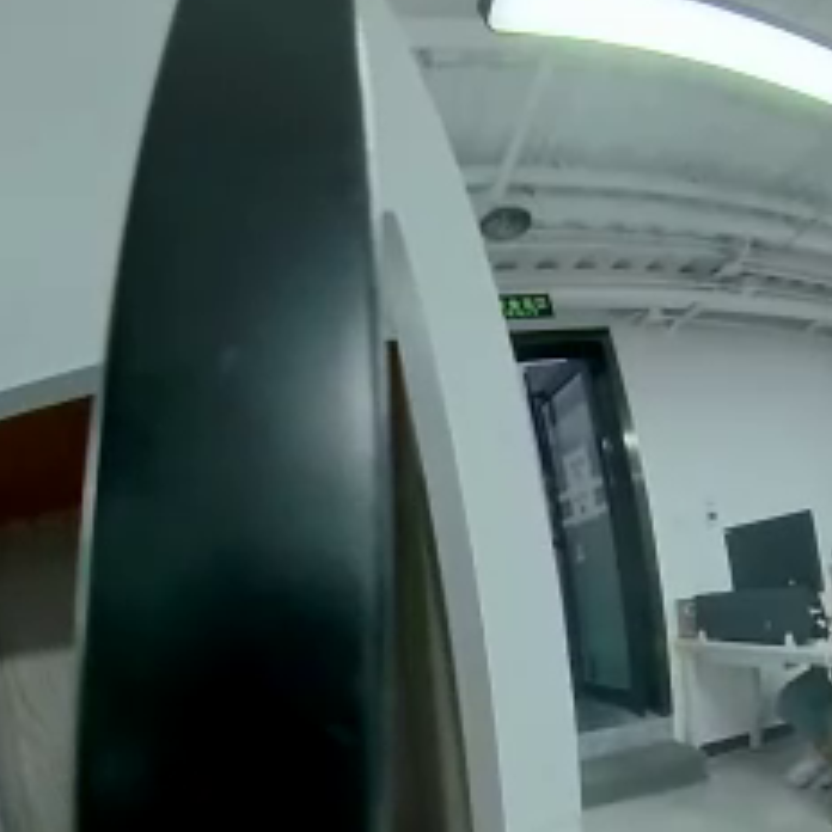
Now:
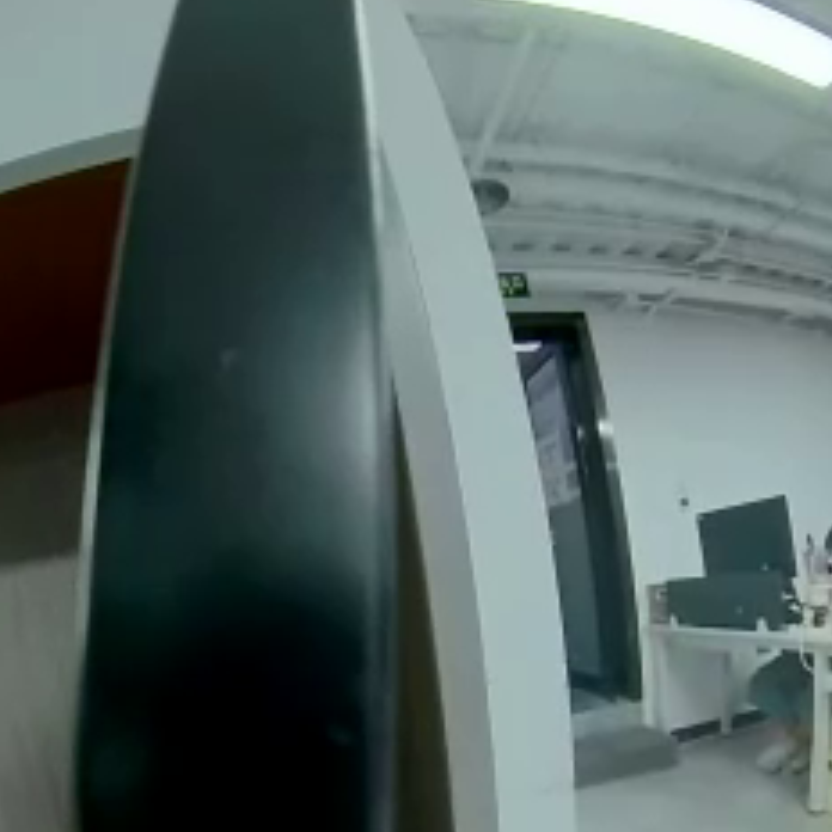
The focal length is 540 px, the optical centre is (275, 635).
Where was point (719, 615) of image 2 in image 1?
[747, 629]
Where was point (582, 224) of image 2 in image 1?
[605, 242]
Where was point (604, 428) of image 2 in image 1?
[630, 441]
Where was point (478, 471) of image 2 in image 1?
[503, 560]
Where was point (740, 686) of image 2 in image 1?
[769, 701]
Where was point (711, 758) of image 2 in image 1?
[741, 773]
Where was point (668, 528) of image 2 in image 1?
[696, 542]
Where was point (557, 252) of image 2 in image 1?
[580, 271]
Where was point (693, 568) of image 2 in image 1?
[721, 583]
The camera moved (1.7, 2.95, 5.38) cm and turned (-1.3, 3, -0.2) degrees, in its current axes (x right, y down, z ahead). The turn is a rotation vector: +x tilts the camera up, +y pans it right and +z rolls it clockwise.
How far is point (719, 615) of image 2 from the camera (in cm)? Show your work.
Match in image 1: (747, 629)
Lens distortion: too large to triangulate
Depth ≈ 217.8 cm
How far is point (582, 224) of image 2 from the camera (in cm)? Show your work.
Match in image 1: (605, 242)
Lens distortion: too large to triangulate
Depth ≈ 207.2 cm
